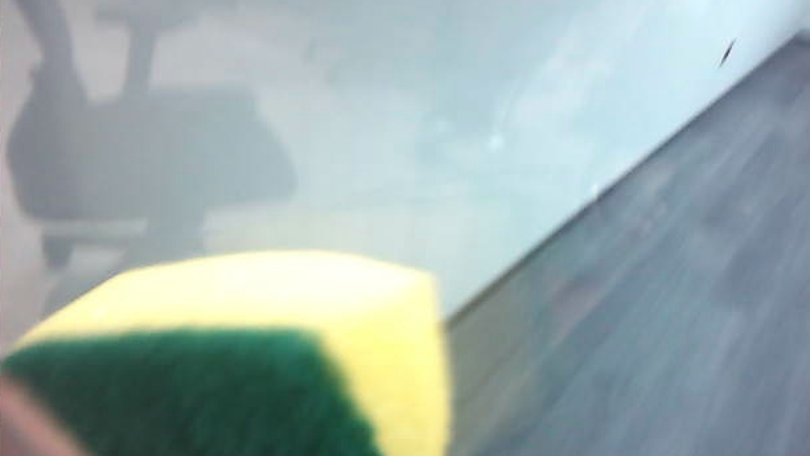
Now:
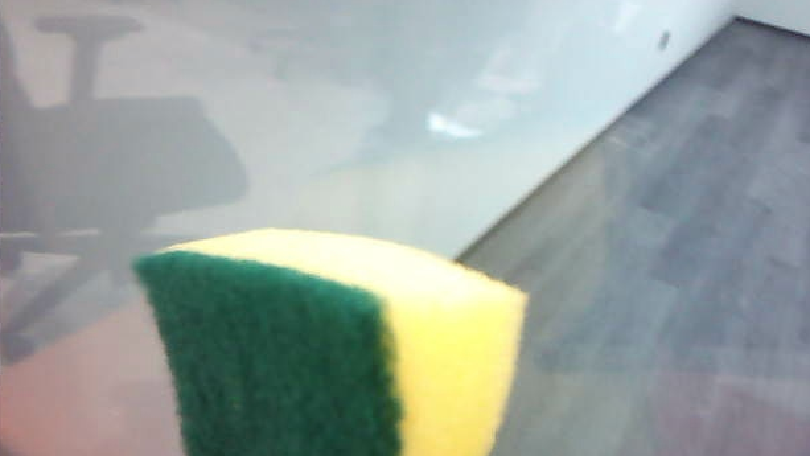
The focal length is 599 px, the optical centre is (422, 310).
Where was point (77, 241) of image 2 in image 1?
[125, 239]
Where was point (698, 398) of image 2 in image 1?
[770, 429]
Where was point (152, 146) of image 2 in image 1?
[205, 142]
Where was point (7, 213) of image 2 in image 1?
[54, 206]
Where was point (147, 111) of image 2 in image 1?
[201, 106]
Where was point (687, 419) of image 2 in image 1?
[759, 452]
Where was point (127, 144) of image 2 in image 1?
[180, 140]
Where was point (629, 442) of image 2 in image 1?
out of view
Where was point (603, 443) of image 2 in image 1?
out of view
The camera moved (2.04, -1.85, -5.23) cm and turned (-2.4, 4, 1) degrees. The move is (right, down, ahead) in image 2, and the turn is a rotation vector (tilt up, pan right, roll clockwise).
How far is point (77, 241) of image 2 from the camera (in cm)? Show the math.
In image 1: (125, 239)
Lens distortion: small
Without the rotation = (125, 239) rotated by (2.4, -4, -1) degrees = (67, 216)
Parallax in y = 216 - 241 = -25 px
Pixels from centre = 216 - 310 = -94 px
Depth = (focal length * move down - pixels from centre * move ahead) / parallax = (599 * (-1.85) - (-94) * (-5.23)) / (-25) = (-1108.15 - 491.62) / (-25) = -1599.77 / (-25) = 64.0 cm
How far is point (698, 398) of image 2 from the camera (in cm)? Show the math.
In image 1: (770, 429)
Lens distortion: small
Without the rotation = (770, 429) rotated by (2.4, -4, -1) degrees = (716, 394)
Parallax in x = 716 - 698 = 18 px
Pixels from centre = 716 - 422 = 294 px
Depth = (focal length * move right - pixels from centre * move ahead) / parallax = (599 * 2.04 - 294 * (-5.23)) / 18 = (1221.96 - (-1537.62)) / 18 = 2759.58 / 18 = 153.3 cm
